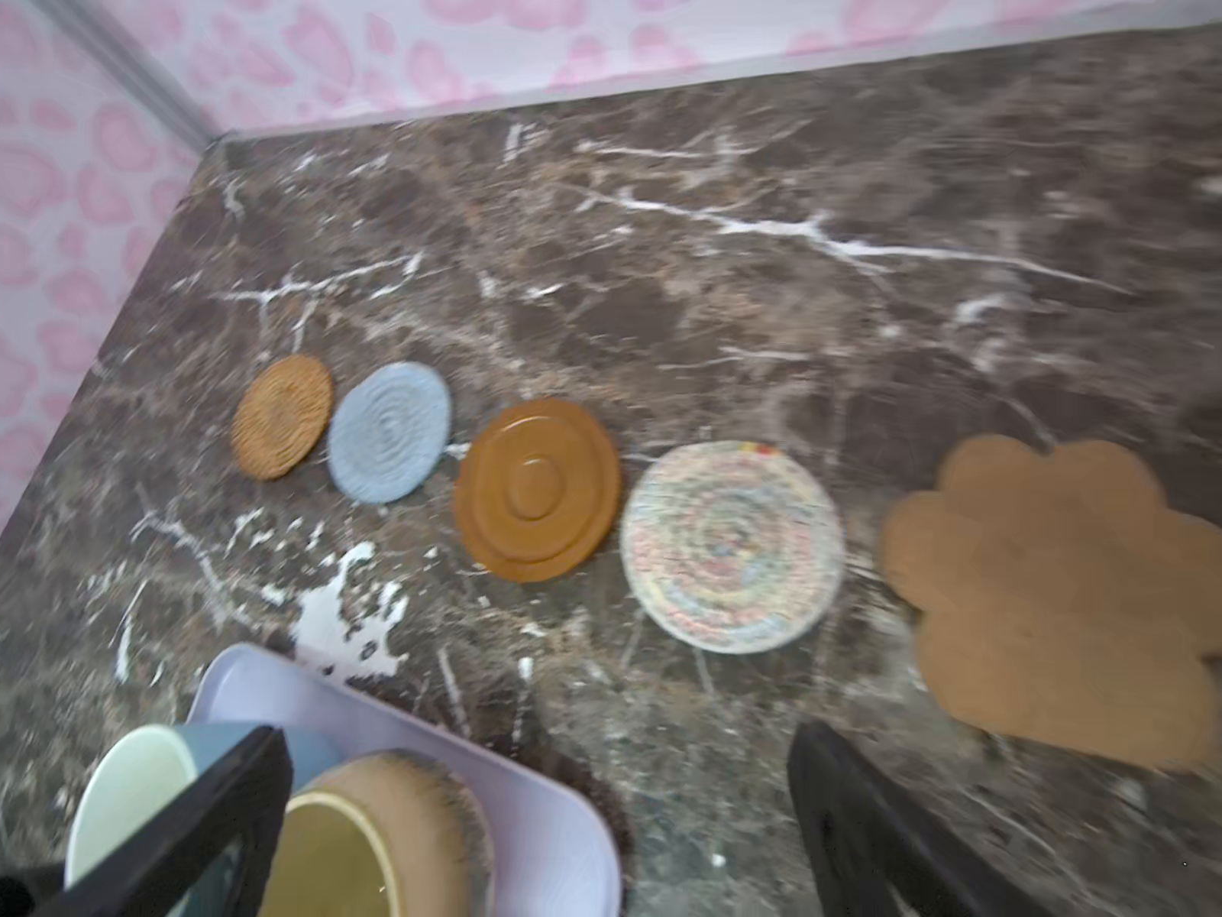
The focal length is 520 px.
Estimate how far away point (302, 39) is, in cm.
51.9
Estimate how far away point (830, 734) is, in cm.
8.6
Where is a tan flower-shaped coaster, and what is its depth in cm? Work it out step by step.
Position in the image: (1078, 594)
Edges: (1031, 738), (1098, 441)
Size in the image = sqrt((1098 - 1031)^2 + (738 - 441)^2) = 304 px
Actual size ≈ 12.2 cm
Depth = focal length * actual size / size in the image = 520 * 12.2 / 304 = 20.9 cm
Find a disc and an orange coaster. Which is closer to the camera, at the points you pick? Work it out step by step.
Disc: at (732, 529), depth ≈ 26.7 cm
Orange coaster: at (538, 472), depth ≈ 32.1 cm
Compare the depths: 26.7 < 32.1
Closer: disc
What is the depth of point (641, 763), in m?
0.26
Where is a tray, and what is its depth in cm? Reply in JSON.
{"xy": [559, 873], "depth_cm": 25.0}
